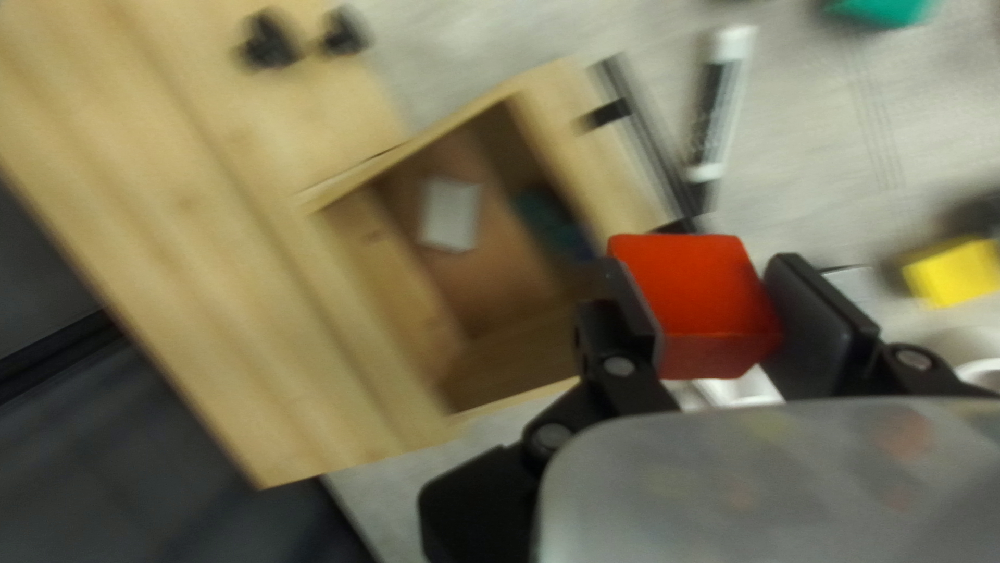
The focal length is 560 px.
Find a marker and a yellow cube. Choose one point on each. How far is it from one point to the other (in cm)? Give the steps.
Marker: at (734, 38), depth ≈ 33.9 cm
Yellow cube: at (953, 272), depth ≈ 33.1 cm
Difference across the image ≈ 18.9 cm
Depth difference = 33.9 - 33.1 = 0.8 cm
Straight-line distance = sqrt(difference across the image^2 + depth difference^2) = sqrt(18.9^2 + 0.8^2) = 18.9 cm
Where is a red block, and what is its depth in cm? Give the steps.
Pixel: (692, 268)
Edge pixels: (672, 234), (732, 378)
Size in the image = sqrt((732 - 672)^2 + (378 - 234)^2) = 156 px
Physical size ≈ 4.5 cm
Depth = focal length * physical size / size in the image = 560 * 4.5 / 156 = 16.2 cm
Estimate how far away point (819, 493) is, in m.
0.073
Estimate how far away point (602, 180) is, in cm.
29.3
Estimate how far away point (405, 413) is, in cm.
34.2
